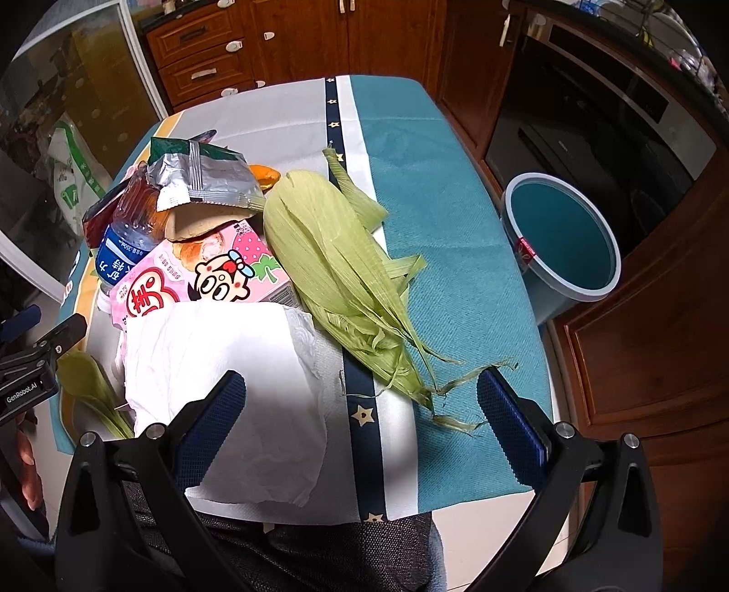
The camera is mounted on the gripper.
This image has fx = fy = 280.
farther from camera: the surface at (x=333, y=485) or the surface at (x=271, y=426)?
The surface at (x=333, y=485)
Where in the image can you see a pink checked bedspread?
Not found
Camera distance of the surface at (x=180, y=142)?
188 millimeters
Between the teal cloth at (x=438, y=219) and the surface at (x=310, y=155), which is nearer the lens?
The teal cloth at (x=438, y=219)
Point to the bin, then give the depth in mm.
(x=563, y=242), 436 millimeters
